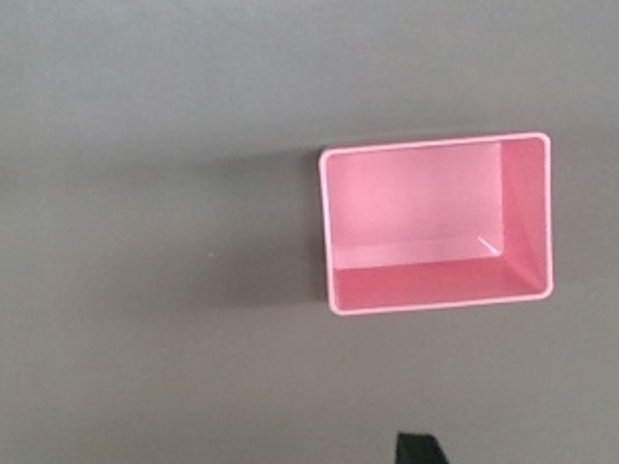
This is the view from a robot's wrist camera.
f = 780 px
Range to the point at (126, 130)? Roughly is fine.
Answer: 0.54 m.
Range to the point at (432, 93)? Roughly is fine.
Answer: 0.56 m.
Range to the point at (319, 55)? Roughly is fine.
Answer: 0.54 m.
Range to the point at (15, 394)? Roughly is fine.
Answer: 0.58 m.
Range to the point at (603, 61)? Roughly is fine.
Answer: 0.56 m.
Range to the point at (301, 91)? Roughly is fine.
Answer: 0.55 m.
